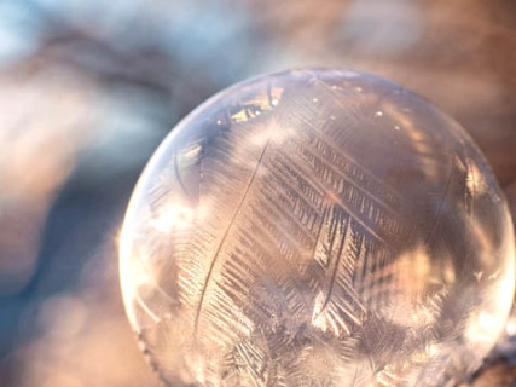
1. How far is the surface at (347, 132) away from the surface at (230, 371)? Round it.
~0.03 meters
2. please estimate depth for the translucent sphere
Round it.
~0.11 meters
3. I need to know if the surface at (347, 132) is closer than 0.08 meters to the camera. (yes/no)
No
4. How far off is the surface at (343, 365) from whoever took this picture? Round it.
~0.12 meters
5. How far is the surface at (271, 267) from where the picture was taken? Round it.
~0.11 meters
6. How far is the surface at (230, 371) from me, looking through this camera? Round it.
~0.12 meters
